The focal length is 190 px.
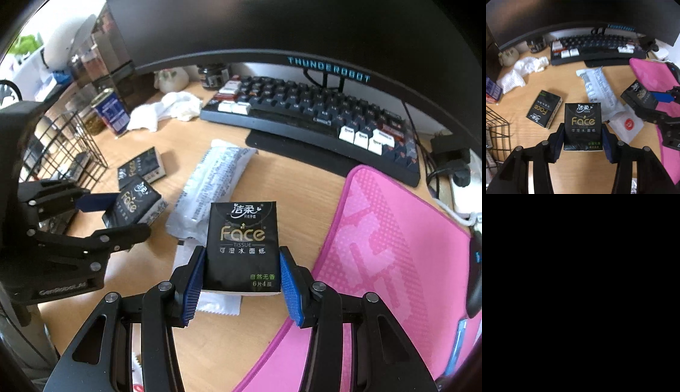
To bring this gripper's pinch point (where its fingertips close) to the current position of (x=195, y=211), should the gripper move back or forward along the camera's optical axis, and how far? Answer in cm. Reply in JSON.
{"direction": "forward", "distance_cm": 2.5}

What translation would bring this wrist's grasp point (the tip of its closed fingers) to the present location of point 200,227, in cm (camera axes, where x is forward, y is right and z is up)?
(1.9, -3.3, 1.6)

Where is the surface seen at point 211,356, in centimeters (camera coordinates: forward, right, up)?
(10.8, -2.2, -12.1)

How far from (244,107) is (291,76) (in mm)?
133

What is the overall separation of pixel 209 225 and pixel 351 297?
0.306 ft

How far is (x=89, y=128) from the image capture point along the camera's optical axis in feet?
1.009

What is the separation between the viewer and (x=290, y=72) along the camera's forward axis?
25.1cm

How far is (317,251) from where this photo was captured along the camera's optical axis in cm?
14.0

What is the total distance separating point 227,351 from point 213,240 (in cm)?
9.2

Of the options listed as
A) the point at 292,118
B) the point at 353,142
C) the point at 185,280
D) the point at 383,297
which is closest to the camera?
the point at 185,280

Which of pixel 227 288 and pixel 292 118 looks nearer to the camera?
pixel 227 288

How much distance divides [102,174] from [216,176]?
21.5 centimetres

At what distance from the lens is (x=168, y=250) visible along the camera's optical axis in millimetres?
159

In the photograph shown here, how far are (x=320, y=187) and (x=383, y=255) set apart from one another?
0.298 ft

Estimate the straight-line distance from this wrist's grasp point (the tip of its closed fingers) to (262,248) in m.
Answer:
0.027

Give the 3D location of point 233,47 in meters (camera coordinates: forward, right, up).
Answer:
(0.129, -0.006, 0.145)

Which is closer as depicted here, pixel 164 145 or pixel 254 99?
pixel 254 99

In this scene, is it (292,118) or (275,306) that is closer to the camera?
(275,306)

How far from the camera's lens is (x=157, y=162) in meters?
0.196

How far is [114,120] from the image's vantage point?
0.253 metres

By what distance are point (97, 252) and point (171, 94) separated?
0.297 meters

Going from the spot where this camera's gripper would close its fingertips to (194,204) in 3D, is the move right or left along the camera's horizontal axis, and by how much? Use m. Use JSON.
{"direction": "left", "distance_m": 0.042}

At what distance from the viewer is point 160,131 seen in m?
0.261

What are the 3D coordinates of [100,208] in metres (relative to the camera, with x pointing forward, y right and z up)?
(0.140, -0.133, -0.005)

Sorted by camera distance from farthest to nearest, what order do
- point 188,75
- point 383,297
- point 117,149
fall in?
point 188,75
point 117,149
point 383,297

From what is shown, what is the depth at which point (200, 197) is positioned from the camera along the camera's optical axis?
159mm

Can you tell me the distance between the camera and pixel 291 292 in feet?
0.256
